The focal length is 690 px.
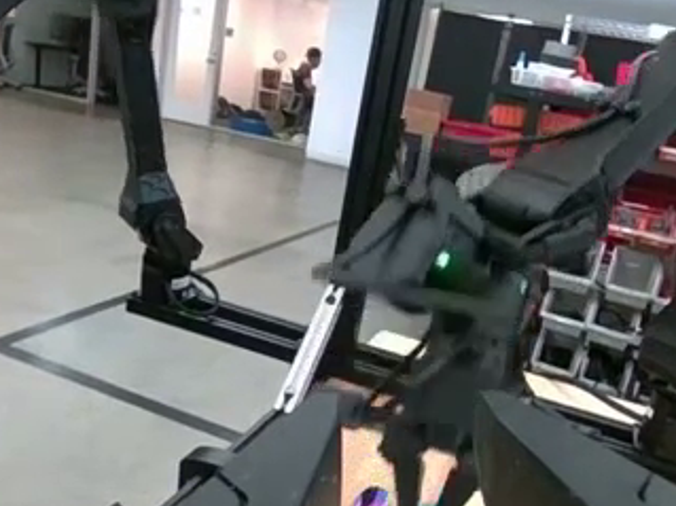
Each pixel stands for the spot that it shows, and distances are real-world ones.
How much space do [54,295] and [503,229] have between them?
273.9cm

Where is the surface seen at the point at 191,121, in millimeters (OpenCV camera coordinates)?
(-1133, -1010, 5382)

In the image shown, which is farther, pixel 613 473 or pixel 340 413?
pixel 340 413

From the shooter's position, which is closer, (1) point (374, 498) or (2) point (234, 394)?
(1) point (374, 498)

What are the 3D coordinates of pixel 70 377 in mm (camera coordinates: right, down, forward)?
(-876, 410, 2224)

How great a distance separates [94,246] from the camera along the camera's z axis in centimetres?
351.7

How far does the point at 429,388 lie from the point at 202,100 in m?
5.15

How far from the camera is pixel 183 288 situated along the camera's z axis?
82.5 centimetres

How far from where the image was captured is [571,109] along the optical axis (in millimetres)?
2319

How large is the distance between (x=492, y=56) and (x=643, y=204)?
1719mm

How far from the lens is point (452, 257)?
0.41 m

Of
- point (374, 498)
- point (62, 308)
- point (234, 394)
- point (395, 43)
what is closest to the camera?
point (374, 498)

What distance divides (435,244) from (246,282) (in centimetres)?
289.6

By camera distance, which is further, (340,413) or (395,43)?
(395,43)

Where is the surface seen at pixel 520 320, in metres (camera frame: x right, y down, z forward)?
(0.114, 0.043, 0.429)

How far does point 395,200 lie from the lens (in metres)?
0.42

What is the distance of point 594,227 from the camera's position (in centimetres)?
45.1

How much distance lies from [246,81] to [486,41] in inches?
85.26

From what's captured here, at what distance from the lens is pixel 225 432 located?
6.783 ft

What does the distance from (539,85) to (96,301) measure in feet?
6.29

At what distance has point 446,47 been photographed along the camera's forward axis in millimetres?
3702

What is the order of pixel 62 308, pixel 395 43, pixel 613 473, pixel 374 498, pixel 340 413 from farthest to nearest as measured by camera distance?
1. pixel 62 308
2. pixel 395 43
3. pixel 374 498
4. pixel 340 413
5. pixel 613 473

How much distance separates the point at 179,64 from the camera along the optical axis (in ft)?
17.20
